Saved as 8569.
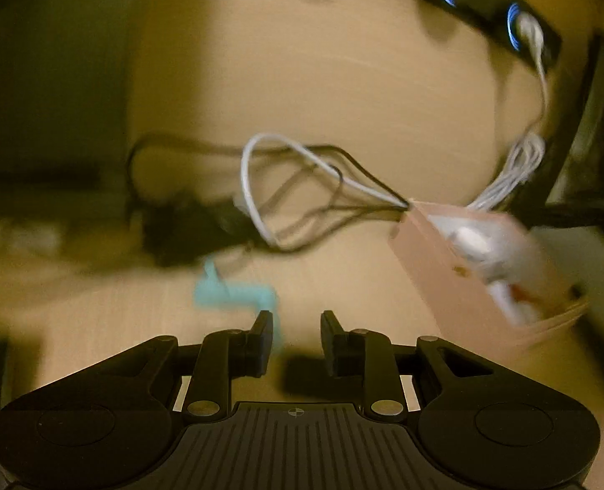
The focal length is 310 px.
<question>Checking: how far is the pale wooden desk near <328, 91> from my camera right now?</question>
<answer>approximately 30.2 centimetres</answer>
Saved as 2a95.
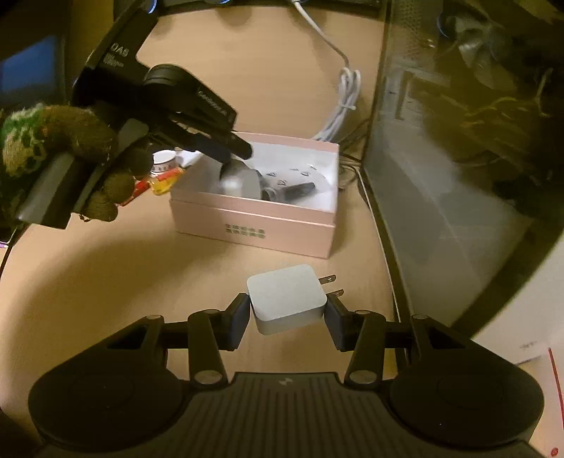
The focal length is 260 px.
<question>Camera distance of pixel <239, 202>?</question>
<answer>approximately 28.0 centimetres</answer>
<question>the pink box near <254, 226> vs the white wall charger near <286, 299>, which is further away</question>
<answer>the pink box</answer>
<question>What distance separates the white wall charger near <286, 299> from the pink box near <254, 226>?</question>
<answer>approximately 18.4 centimetres</answer>
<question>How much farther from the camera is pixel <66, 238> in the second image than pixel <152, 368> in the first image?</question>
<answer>24.1 centimetres</answer>
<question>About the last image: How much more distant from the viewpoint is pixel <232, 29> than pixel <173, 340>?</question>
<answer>approximately 26.1 centimetres</answer>
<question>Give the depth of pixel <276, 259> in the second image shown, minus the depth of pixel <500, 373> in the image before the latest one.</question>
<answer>24.9 centimetres</answer>
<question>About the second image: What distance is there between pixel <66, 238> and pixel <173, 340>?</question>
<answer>approximately 39.2 centimetres</answer>
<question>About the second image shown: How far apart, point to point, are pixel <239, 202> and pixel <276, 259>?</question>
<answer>approximately 8.2 centimetres</answer>
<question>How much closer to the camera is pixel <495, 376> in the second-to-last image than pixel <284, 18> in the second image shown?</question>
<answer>26.0 centimetres</answer>
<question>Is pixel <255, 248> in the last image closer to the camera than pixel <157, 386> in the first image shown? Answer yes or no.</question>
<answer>no</answer>
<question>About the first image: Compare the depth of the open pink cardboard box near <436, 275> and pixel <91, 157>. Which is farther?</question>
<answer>the open pink cardboard box near <436, 275></answer>
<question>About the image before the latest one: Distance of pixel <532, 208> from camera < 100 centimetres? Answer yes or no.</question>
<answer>yes</answer>
